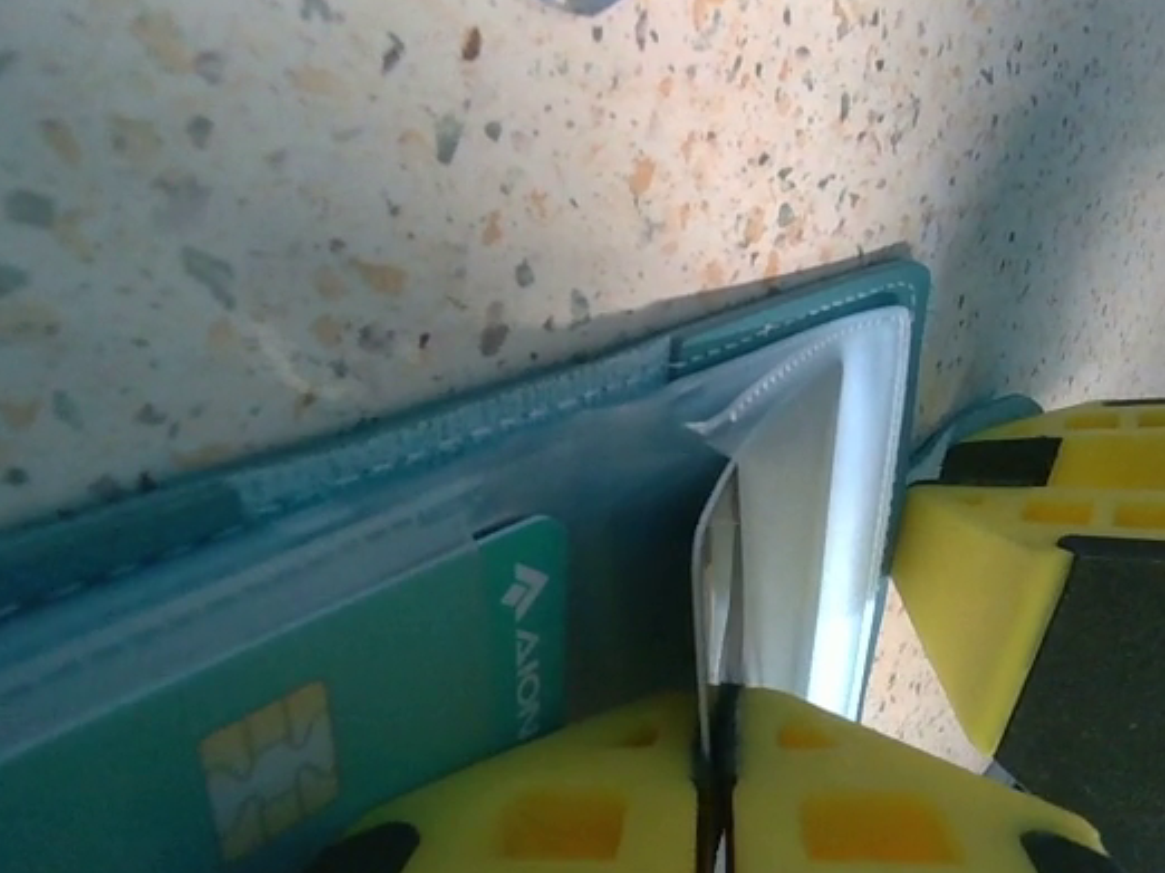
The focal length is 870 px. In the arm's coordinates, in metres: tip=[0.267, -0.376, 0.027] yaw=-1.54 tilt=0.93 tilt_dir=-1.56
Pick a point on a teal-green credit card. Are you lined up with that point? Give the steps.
Teal-green credit card: at (157, 820)
Where the gripper would land if lowered vertically: (630, 683)
Gap right in the image ≈ -0.045 m
Gap up in the image ≈ 0.025 m, ignoring height (the point only appears below the landing spot because of the viewpoint)
Image right, in the arm's axes = (cos(yaw), sin(yaw)) = (cos(-1.54), sin(-1.54)) = (0.031, -1.000)
Image up, in the arm's axes = (-sin(yaw), cos(yaw)) = (1.000, 0.031)
Move = gap right × image right + gap up × image up = -0.045 × (0.031, -1.000) + 0.025 × (1.000, 0.031) = (0.024, 0.046) m
Target = tip + move = (0.267, -0.376) + (0.024, 0.046) = (0.291, -0.330) m
Distance to move = √(0.024² + 0.046²) = 0.052 m
Lined up (within 0.02 m)? 0.052 ≥ 0.02, so no
